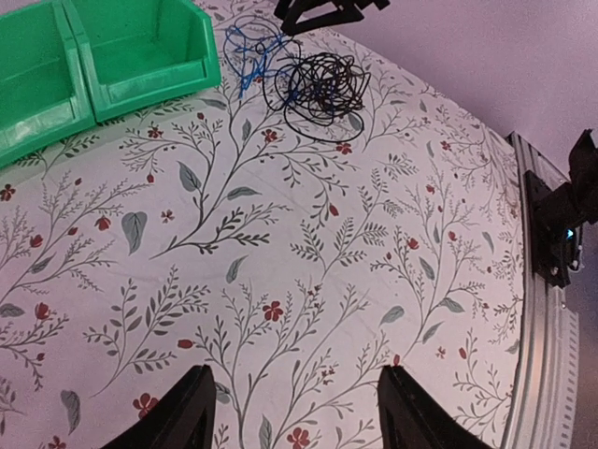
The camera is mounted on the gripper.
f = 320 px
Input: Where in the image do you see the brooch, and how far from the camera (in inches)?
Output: No brooch in view, so I can't say.
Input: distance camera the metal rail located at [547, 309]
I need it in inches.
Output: Depth: 11.3 inches.
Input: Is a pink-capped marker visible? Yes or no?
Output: No.
